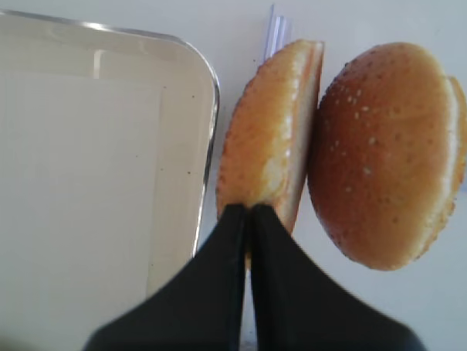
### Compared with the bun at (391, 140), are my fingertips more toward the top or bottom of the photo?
Bottom.

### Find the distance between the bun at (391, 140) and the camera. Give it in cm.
12.8 cm.

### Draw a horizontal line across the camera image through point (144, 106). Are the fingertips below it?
Yes.

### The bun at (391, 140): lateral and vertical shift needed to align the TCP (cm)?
Right 4.9 cm, then up 2.5 cm.

